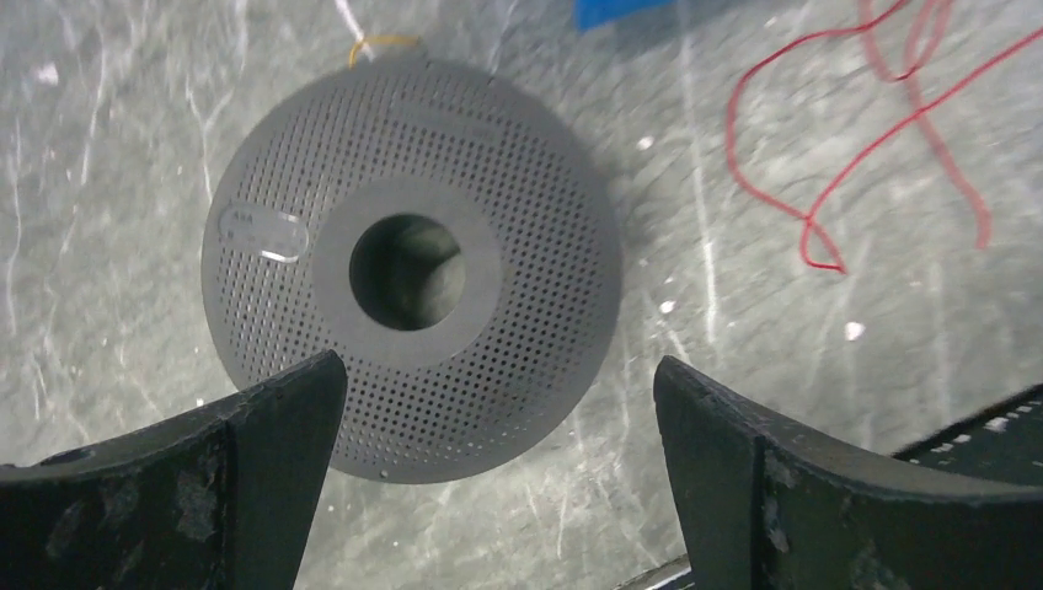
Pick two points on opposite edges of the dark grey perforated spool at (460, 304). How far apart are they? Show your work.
True span ≈ 19.6 cm
Endpoints: (254, 132), (576, 402)
Span in the image = √((576 − 254)² + (402 − 132)²) = 420 px
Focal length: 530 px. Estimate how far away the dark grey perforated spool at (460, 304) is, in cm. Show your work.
Distance from the camera = focal length × true span ÷ span in the image = 530 × 19.6 ÷ 420 = 24.7 cm
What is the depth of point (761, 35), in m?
0.299
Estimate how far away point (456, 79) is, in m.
0.242
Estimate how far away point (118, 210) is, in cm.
32.2
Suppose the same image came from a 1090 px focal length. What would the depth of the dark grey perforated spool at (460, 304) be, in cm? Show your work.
Distance from the camera = focal length × true span ÷ span in the image = 1090 × 19.6 ÷ 420 = 50.9 cm
